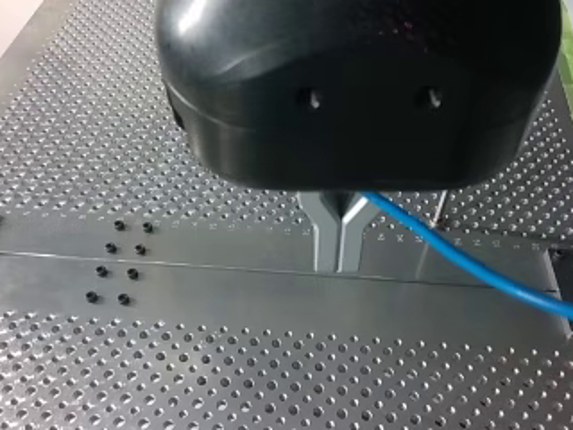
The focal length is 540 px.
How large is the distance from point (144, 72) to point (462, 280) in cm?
51.3

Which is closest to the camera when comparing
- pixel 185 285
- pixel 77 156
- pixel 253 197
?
pixel 185 285

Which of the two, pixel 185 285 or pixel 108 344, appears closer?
pixel 108 344

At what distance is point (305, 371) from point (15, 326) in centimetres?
26.9

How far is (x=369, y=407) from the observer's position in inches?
17.61

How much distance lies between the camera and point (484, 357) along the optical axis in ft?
1.57

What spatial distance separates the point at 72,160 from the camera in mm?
648

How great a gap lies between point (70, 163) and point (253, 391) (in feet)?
1.18

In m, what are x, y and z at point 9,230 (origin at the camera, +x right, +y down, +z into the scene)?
(-0.288, 0.016, 0.576)

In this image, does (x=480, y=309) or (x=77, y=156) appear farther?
(x=77, y=156)

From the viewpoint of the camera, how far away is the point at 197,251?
1.828 ft

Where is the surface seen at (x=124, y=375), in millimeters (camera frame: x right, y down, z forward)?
(-138, 137, 465)

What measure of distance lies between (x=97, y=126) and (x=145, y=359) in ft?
1.11

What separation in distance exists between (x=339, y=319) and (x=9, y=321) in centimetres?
30.2

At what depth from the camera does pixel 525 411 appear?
0.45 meters

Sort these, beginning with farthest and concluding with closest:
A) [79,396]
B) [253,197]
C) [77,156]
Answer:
1. [77,156]
2. [253,197]
3. [79,396]

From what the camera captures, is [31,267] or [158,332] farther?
[31,267]

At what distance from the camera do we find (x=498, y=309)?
513 millimetres

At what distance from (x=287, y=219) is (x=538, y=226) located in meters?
0.27

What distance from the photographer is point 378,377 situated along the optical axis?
0.47 metres

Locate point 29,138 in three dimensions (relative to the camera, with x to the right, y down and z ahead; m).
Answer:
(-0.312, -0.092, 0.674)

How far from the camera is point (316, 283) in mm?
531

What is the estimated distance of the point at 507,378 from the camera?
465 millimetres
